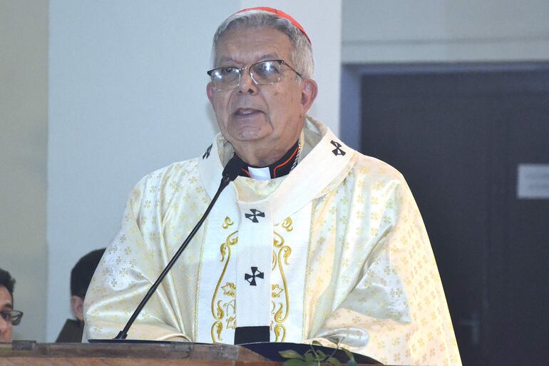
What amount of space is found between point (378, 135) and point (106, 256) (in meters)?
7.76

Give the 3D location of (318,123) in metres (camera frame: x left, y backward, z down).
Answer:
(-0.16, -7.22, -0.22)

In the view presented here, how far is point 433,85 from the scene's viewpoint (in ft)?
46.9

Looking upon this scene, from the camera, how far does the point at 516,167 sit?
13.9m

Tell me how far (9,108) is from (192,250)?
325 cm

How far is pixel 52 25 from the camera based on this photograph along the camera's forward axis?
32.6 ft

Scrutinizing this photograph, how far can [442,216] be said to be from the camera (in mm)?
13898

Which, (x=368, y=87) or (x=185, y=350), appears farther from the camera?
(x=368, y=87)

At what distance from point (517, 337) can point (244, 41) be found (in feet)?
24.5

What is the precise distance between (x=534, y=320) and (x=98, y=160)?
16.2 ft

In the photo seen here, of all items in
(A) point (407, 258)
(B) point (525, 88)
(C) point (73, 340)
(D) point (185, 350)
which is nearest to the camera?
(D) point (185, 350)

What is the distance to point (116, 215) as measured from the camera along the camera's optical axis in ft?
32.1

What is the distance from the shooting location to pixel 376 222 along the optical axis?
6.52 meters

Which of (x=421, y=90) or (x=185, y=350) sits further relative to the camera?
(x=421, y=90)

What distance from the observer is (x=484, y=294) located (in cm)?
1384

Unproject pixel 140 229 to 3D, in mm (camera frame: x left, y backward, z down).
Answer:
(484, -6977, 168)

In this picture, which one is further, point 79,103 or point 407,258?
point 79,103

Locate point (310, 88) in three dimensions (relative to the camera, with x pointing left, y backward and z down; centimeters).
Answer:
(-13, -698, -34)

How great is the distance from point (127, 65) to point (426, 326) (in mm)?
3955

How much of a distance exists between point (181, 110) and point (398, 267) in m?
3.58

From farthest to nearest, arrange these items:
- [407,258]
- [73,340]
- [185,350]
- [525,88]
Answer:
[525,88]
[73,340]
[407,258]
[185,350]

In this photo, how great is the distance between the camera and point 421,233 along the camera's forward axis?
21.4 feet

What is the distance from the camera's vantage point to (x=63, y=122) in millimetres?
9875
